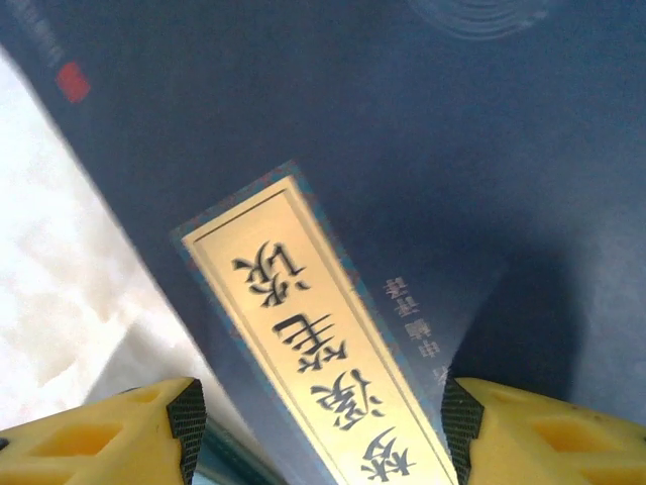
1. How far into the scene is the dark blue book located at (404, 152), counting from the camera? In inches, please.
That's 3 inches.
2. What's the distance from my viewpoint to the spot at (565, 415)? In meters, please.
Roughly 0.07 meters from the viewpoint.
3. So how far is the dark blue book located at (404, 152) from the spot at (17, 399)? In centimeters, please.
16 centimeters
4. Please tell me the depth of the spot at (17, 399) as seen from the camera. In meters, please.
The depth is 0.14 meters.
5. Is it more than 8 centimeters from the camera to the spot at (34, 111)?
Yep
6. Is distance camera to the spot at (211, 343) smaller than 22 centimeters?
Yep
